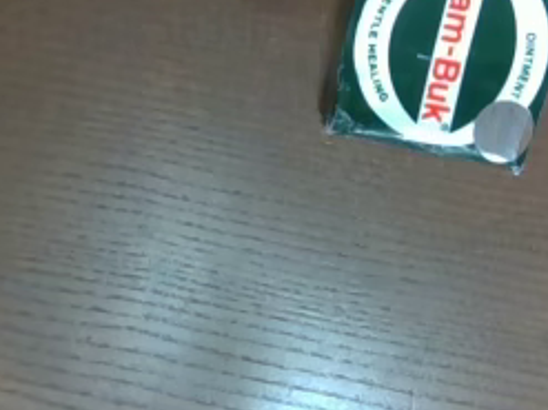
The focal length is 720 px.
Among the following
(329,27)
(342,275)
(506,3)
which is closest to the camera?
(506,3)

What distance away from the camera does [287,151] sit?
23.8 cm

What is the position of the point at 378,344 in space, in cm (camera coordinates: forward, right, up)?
(25.4, 3.7, -5.0)

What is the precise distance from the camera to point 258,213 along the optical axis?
244 millimetres

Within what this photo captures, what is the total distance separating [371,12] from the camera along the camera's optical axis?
20.1 centimetres

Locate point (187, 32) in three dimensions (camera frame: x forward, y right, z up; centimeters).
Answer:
(23.0, -2.7, 5.4)

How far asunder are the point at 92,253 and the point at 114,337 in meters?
0.03

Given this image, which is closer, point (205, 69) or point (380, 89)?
point (380, 89)

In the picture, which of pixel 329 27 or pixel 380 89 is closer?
pixel 380 89

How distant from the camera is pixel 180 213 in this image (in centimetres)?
24.6

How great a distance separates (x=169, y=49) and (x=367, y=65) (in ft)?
0.22

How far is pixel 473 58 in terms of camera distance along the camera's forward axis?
0.666 ft

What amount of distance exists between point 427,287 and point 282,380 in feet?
0.20

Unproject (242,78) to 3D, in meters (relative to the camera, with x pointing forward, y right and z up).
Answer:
(0.233, -0.010, 0.040)

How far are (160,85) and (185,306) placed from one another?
77 mm

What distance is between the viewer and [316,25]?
0.746ft

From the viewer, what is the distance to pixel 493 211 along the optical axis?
0.788 ft

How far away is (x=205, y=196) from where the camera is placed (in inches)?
9.59

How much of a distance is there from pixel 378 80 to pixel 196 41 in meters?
0.06

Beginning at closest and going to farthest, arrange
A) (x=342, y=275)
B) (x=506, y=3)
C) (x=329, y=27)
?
(x=506, y=3) < (x=329, y=27) < (x=342, y=275)

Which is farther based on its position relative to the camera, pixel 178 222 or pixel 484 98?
pixel 178 222

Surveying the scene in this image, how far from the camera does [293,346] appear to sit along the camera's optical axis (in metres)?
0.26

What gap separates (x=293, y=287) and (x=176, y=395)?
0.200 feet
